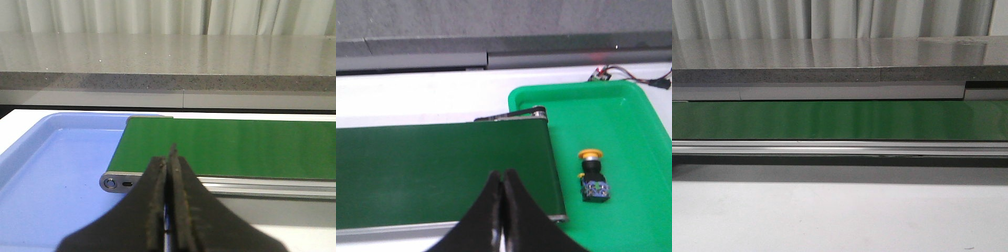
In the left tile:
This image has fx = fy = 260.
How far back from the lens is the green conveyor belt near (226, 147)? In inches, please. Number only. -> 13.9
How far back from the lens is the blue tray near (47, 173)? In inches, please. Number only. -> 15.9
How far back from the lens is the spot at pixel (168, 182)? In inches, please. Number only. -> 4.3
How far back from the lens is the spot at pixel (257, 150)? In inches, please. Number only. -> 13.6
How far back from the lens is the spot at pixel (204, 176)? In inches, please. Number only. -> 11.8
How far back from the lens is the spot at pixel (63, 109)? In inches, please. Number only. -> 25.1
